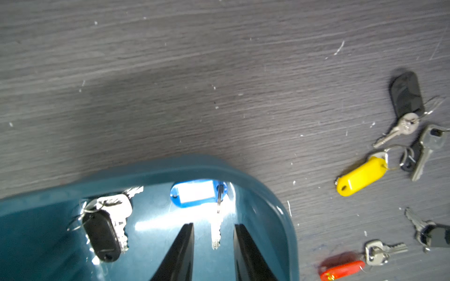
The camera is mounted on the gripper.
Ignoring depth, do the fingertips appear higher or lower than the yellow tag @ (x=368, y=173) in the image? Lower.
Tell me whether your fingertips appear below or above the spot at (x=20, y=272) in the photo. Above.
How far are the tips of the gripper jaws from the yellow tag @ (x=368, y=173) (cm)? Approx. 14.0 centimeters.
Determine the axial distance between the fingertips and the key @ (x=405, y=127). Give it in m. Approx. 0.068 meters.
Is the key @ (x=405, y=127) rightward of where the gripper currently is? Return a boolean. True
